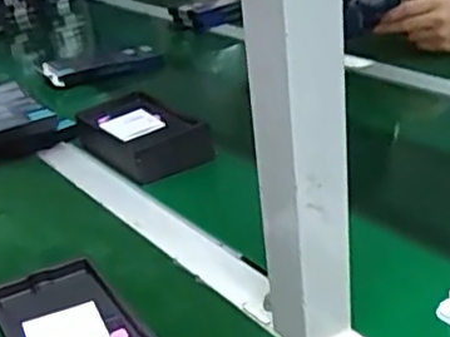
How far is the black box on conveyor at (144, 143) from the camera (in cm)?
80.9
